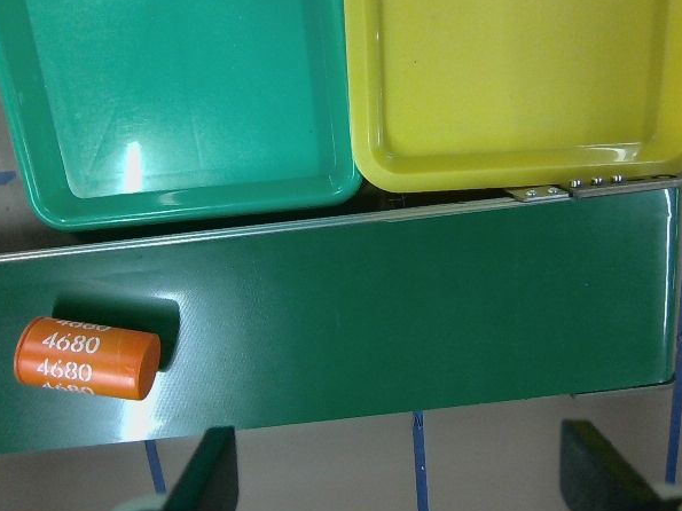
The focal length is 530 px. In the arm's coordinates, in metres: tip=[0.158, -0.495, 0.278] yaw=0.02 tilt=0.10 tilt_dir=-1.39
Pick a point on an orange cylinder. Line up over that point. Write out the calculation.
Orange cylinder: at (71, 356)
Spot straight below the gripper: (368, 262)
Gap right in the image ≈ -0.199 m
Gap up in the image ≈ -0.054 m
Image right, in the arm's axes = (cos(yaw), sin(yaw)) = (cos(0.02), sin(0.02)) = (1.000, 0.020)
Image up, in the arm's axes = (-sin(yaw), cos(yaw)) = (-0.020, 1.000)
Move = gap right × image right + gap up × image up = -0.199 × (1.000, 0.020) + (-0.054) × (-0.020, 1.000) = (-0.198, -0.058) m
Goal = tip + move = (0.158, -0.495) + (-0.198, -0.058) = (-0.040, -0.553) m
Length of the move = √((-0.198)² + (-0.058)²) = 0.206 m
Lined up before moving (within 0.02 m)? 0.206 ≥ 0.02, so no
